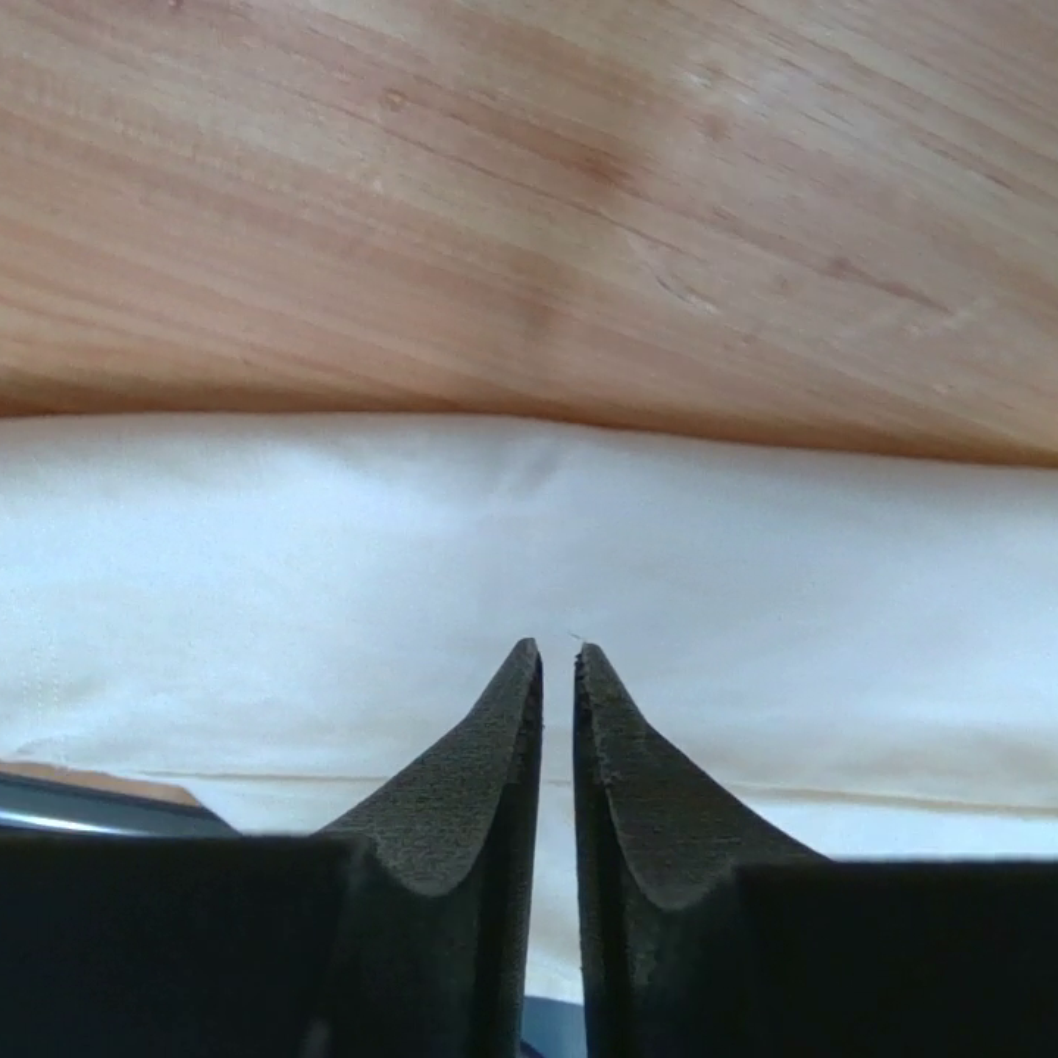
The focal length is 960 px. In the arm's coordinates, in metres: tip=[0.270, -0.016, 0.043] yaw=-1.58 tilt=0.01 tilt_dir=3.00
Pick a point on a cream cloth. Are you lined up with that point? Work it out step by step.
Cream cloth: at (982, 663)
Spot straight below the gripper: (559, 505)
Gap right in the image ~ 0.090 m
Gap up in the image ~ -0.045 m
Image right, in the arm's axes = (cos(yaw), sin(yaw)) = (cos(-1.58), sin(-1.58)) = (-0.009, -1.000)
Image up, in the arm's axes = (-sin(yaw), cos(yaw)) = (1.000, -0.009)
Move = gap right * image right + gap up * image up = 0.090 * (-0.009, -1.000) + (-0.045) * (1.000, -0.009) = (-0.046, -0.090) m
Goal = tip + move = (0.270, -0.016) + (-0.046, -0.090) = (0.224, -0.106) m
Length of the move = sqrt((-0.046)**2 + (-0.090)**2) = 0.101 m
Lined up (within 0.02 m)? 0.101 >= 0.02, so no
